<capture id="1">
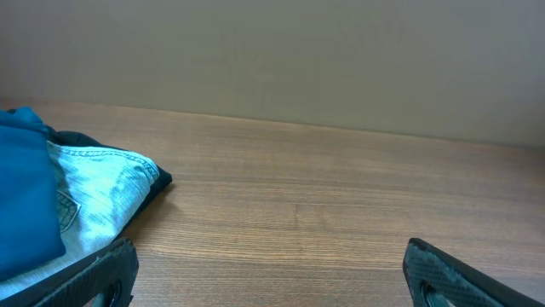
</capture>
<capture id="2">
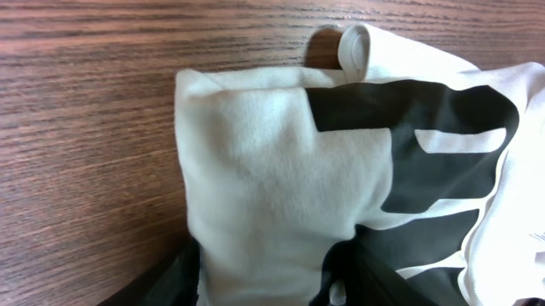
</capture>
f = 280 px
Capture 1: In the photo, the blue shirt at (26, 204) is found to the left of the gripper.
